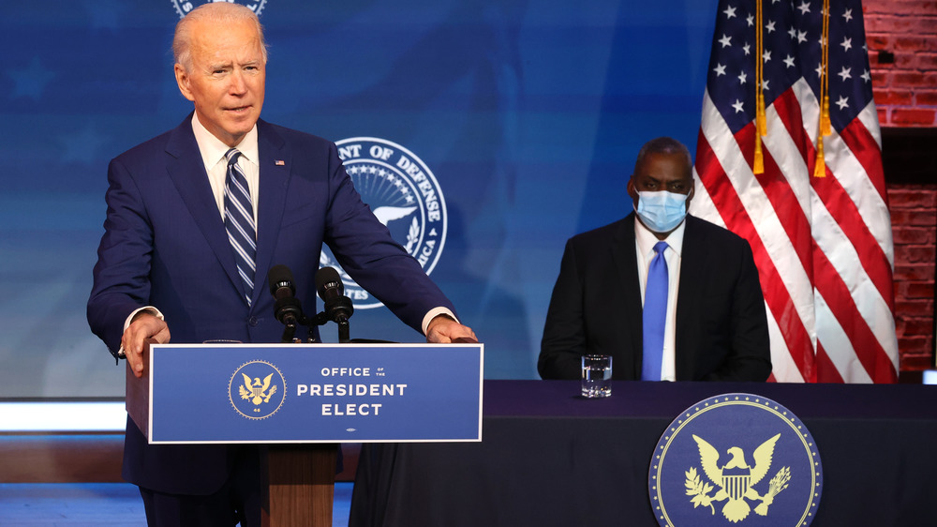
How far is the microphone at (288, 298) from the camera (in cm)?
802.3
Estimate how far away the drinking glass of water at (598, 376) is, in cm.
881.5
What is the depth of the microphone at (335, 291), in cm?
803.0
